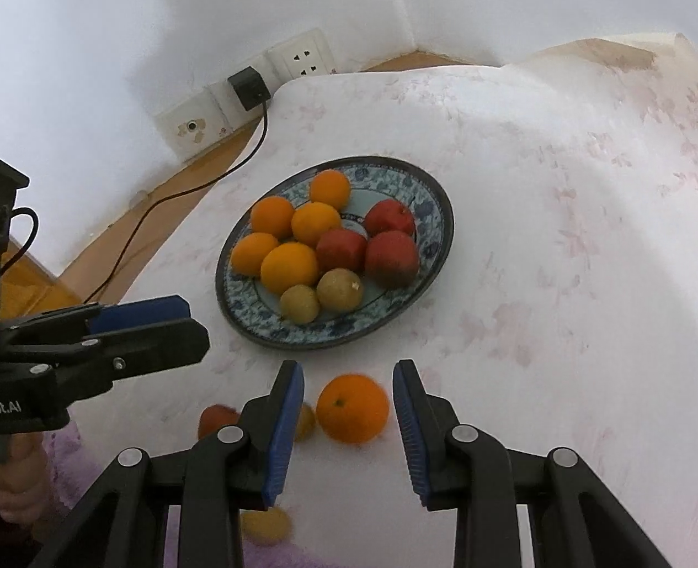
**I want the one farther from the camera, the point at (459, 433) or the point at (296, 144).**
The point at (296, 144)

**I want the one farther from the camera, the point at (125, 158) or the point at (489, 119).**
The point at (125, 158)

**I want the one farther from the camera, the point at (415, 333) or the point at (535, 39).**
The point at (535, 39)

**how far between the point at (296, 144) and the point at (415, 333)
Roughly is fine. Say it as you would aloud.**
Twenty-seven centimetres

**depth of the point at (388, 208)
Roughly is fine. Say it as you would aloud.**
Twenty-one centimetres

